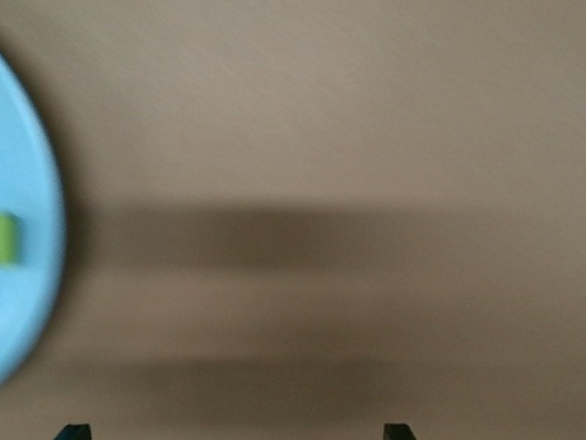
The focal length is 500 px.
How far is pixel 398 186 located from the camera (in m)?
0.229

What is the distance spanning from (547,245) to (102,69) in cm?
21.8

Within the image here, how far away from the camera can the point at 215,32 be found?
212mm

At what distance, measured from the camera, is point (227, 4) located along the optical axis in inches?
8.29

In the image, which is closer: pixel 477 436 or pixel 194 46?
pixel 194 46

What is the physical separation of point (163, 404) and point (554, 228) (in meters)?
0.207

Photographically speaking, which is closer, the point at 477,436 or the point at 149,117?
the point at 149,117

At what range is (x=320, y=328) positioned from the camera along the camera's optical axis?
0.237 meters

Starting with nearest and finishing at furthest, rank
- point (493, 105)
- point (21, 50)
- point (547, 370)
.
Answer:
point (21, 50) → point (493, 105) → point (547, 370)

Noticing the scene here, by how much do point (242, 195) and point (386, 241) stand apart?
70 mm

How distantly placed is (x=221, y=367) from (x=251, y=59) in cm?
14.3

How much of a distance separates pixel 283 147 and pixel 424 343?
118mm

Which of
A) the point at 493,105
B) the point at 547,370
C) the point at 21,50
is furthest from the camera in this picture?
the point at 547,370

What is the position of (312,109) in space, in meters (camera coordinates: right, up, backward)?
(0.008, 0.048, -0.220)

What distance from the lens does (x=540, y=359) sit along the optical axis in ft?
0.817

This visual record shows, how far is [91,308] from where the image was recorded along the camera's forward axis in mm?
225

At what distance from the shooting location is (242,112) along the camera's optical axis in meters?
0.218

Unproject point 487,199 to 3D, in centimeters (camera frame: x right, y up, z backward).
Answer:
(9.0, 0.9, -23.3)

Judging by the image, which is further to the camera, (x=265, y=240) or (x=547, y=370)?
(x=547, y=370)

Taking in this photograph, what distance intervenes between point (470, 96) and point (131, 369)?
20.2 centimetres

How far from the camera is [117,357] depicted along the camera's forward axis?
0.230m

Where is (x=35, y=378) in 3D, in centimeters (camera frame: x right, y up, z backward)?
(-12.5, -7.6, -22.8)

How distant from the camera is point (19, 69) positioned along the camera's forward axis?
0.206m
